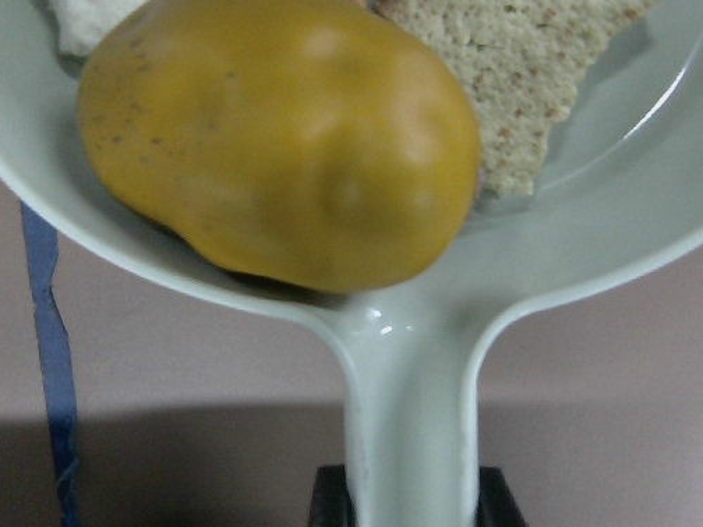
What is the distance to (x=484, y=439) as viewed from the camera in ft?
0.752

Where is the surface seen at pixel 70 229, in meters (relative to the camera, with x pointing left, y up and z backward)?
(0.059, 0.007, -0.138)

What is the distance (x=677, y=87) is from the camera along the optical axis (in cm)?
18.5

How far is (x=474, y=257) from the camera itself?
171 mm

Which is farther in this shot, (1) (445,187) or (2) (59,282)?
(2) (59,282)

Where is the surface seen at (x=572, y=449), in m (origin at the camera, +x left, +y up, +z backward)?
(-0.079, -0.067, -0.230)

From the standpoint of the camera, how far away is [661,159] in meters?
0.175

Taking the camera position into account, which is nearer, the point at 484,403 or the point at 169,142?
the point at 169,142

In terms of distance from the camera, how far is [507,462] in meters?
0.231

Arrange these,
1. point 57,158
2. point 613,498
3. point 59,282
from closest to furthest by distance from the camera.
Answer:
point 57,158
point 59,282
point 613,498

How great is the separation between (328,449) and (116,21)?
0.151 meters

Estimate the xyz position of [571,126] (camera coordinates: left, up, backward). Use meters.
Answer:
(-0.065, 0.041, -0.192)

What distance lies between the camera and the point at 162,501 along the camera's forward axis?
231 millimetres

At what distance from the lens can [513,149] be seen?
0.606 ft

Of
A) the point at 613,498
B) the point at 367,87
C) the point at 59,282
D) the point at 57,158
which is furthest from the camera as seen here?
the point at 613,498

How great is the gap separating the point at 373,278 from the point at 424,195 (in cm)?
2.3

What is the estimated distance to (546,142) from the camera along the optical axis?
18.4cm

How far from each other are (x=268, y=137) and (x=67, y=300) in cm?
12.0

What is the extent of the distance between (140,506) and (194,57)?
16.7cm

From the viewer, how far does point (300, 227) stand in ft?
0.447

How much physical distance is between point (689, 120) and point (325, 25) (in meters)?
0.106

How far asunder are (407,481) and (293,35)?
9.8 centimetres

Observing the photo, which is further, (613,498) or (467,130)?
(613,498)
